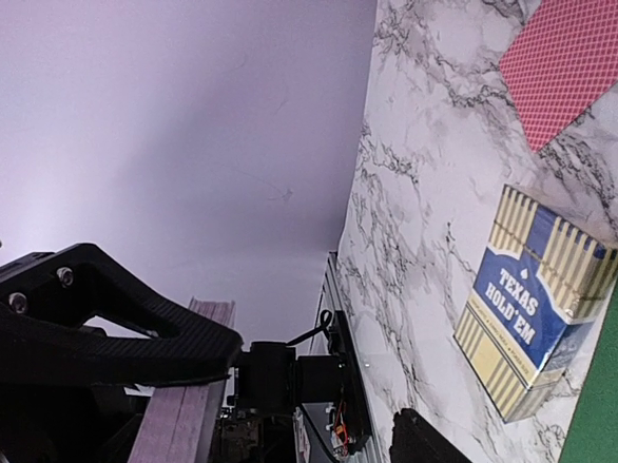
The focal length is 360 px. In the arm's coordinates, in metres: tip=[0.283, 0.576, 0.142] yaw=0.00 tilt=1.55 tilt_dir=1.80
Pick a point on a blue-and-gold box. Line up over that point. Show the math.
Blue-and-gold box: pixel (546, 274)
Where the gripper would land: (275, 434)
Gap right in the image ≈ 0.029 m
Gap up in the image ≈ 0.043 m
Image right, in the arm's axes = (cos(yaw), sin(yaw)) = (cos(0.00), sin(0.00)) = (1.000, 0.000)
Image up, in the arm's axes = (-sin(yaw), cos(yaw)) = (0.000, 1.000)
Move = gap right * image right + gap up * image up = 0.029 * (1.000, 0.000) + 0.043 * (0.000, 1.000) = (0.029, 0.043) m
New position = tip + move = (0.283, 0.576) + (0.029, 0.043) = (0.312, 0.619) m
Distance to move = sqrt(0.029^2 + 0.043^2) = 0.052 m
Lined up to begin with (within 0.02 m)? 0.052 >= 0.02, so no
